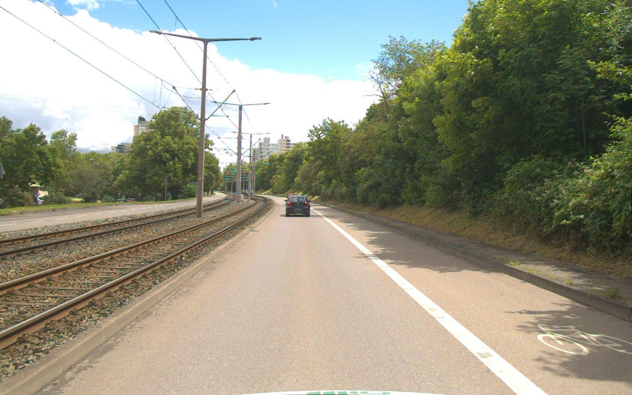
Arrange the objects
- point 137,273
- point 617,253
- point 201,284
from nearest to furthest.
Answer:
point 201,284 < point 137,273 < point 617,253

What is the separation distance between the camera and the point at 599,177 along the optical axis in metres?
11.6

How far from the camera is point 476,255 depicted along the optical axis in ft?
43.5

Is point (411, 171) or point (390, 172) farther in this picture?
point (390, 172)

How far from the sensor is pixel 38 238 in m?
16.5

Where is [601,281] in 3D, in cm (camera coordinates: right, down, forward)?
(465, 139, 882)

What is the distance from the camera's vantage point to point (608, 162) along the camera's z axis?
35.6ft

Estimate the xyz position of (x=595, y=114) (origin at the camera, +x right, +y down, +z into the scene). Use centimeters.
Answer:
(757, -209, 1465)

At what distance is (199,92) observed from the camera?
102ft

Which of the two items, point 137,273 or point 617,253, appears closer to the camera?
point 137,273

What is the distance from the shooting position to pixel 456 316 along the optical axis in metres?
6.84

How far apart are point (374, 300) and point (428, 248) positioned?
8.63m

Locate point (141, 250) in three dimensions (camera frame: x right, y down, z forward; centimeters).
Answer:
(-504, 149, 1490)

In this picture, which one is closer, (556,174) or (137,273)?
(137,273)

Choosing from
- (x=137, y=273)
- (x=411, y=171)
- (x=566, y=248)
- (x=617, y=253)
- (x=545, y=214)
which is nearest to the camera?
(x=137, y=273)

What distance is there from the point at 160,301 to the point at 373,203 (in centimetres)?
3925

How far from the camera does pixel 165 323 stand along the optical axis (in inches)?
247

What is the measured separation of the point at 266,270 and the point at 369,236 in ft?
33.2

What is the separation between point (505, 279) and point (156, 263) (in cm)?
783

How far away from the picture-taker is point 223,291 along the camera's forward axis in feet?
27.5

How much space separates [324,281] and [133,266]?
190 inches

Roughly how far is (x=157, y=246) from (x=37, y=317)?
9.41 m

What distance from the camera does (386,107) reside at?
43.3 meters
